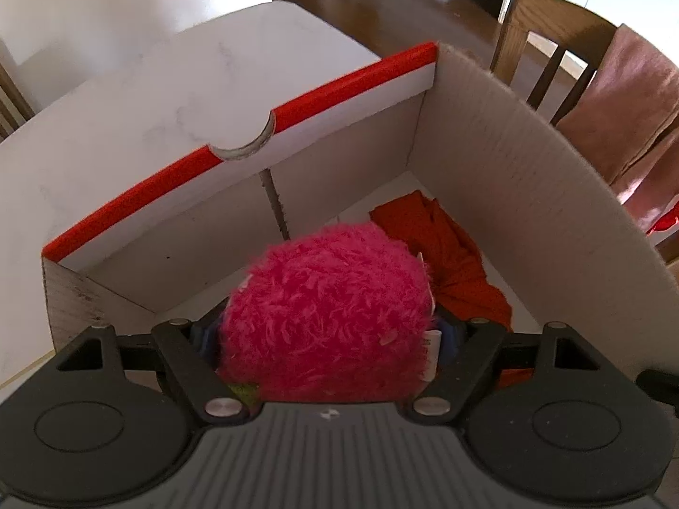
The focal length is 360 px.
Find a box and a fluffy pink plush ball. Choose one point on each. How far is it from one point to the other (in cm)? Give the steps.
Box: pixel (522, 168), depth: about 14.7 cm
Fluffy pink plush ball: pixel (327, 310), depth: about 10.2 cm
Difference across the image: about 10.3 cm
Depth difference = 14.7 - 10.2 = 4.5 cm
Straight-line distance = sqrt(difference across the image^2 + depth difference^2) = sqrt(10.3^2 + 4.5^2) = 11.2 cm
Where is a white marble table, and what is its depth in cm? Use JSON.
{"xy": [142, 101], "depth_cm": 29.8}
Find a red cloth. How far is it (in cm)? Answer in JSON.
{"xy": [451, 253], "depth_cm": 17.5}
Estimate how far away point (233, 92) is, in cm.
29.4
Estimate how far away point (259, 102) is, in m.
0.29
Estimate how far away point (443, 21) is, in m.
1.55
